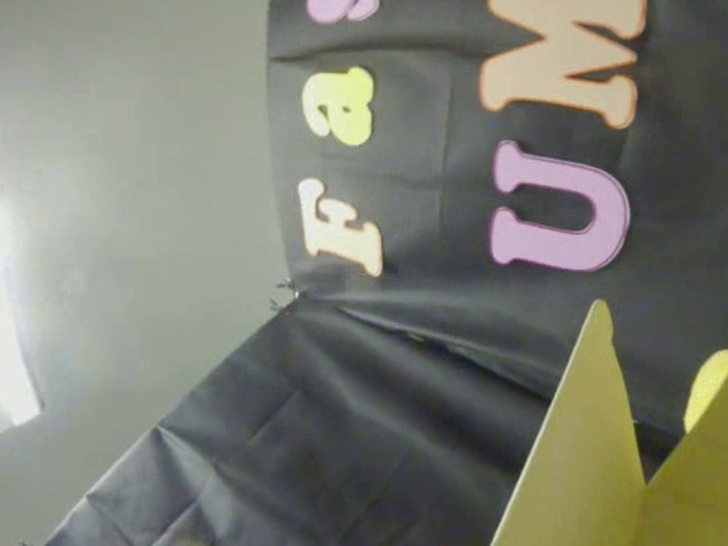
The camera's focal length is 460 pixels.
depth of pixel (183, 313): 146.0 cm
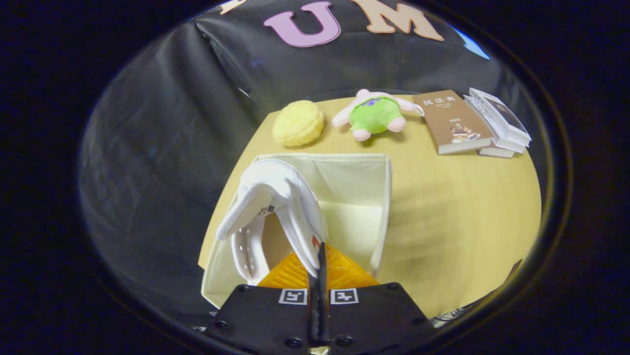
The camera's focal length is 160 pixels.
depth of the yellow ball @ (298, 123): 41.8 cm
